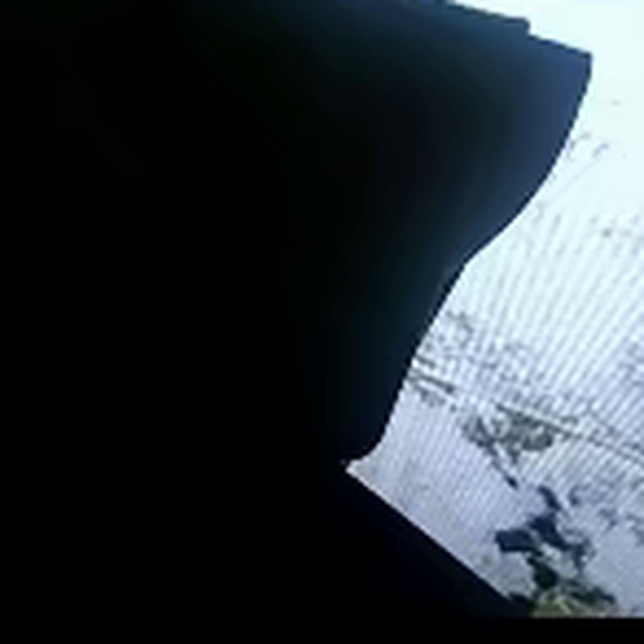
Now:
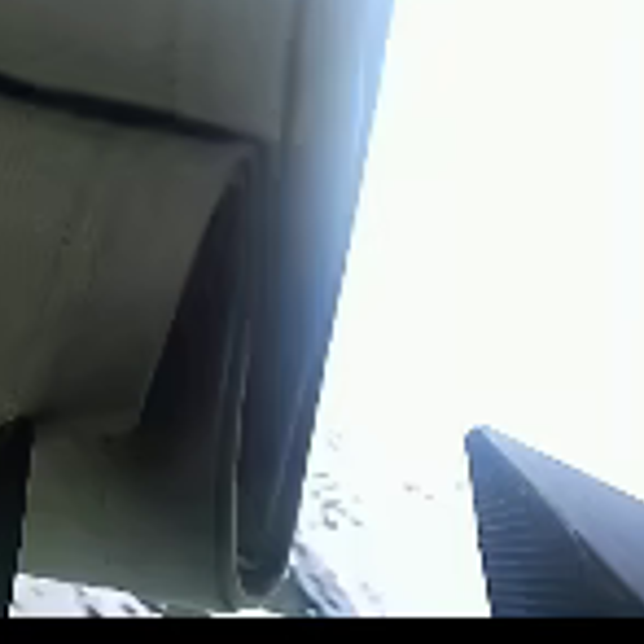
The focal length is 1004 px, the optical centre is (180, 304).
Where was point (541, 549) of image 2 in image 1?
on the gripper
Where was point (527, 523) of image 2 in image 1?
on the gripper
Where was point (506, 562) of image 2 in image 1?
on the gripper
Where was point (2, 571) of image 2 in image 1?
on the gripper
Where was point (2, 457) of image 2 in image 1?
on the gripper
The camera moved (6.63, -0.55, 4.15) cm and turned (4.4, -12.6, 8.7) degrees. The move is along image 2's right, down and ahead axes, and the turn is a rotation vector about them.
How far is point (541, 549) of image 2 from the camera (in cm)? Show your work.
Same point in image 1: it moves with the camera, so can't triangulate
Depth ≈ 13.5 cm
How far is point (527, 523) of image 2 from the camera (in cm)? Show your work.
Same point in image 1: it moves with the camera, so can't triangulate
Depth ≈ 13.9 cm
